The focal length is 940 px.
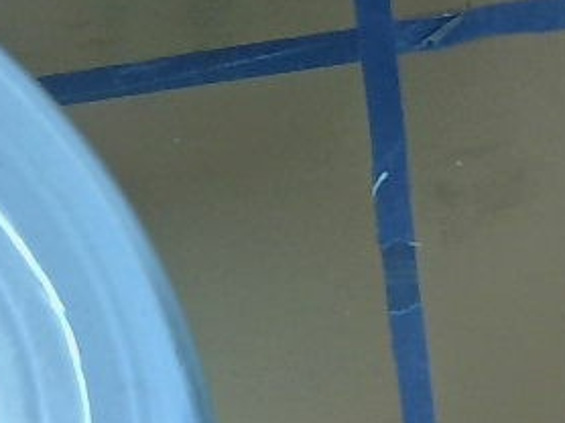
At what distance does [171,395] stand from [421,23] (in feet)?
0.448

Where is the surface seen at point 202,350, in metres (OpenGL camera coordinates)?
(-0.026, -0.045, -0.306)

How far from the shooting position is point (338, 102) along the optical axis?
27.8 centimetres

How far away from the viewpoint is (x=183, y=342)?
0.174 metres

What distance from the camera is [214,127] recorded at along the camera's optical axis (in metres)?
0.281

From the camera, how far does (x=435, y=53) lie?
27.2 centimetres

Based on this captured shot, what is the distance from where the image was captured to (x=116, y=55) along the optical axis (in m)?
0.273

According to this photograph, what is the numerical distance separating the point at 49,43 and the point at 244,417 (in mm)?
137

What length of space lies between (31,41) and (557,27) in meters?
0.150

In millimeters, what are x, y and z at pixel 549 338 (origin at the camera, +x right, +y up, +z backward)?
(80, -38, -301)

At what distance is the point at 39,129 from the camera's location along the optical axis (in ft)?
0.591

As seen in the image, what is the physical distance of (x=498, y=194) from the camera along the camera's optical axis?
0.937 ft

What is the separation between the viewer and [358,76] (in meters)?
0.275

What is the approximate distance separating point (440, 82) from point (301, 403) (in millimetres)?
112

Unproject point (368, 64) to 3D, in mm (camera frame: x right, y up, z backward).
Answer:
(24, 42, -274)

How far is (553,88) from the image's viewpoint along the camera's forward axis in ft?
0.902

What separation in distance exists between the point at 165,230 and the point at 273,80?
0.191 ft

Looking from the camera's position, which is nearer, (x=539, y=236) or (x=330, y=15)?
(x=330, y=15)

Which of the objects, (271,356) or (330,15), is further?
(271,356)

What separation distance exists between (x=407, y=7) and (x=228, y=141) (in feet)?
0.210
